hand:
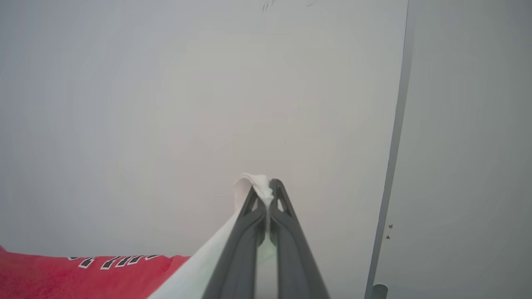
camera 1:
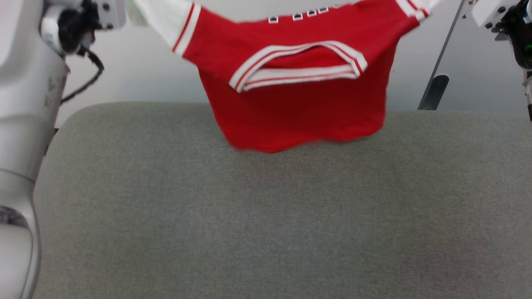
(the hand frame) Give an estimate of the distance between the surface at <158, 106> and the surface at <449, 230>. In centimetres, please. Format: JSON {"result_cm": 75.0}
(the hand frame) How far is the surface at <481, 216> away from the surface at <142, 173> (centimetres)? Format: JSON {"result_cm": 82.5}
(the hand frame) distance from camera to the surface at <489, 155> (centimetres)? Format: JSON {"result_cm": 41.3}
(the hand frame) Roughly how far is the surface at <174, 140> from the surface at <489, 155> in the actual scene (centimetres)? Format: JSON {"result_cm": 70.1}
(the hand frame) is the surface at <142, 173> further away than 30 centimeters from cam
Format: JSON {"result": true}
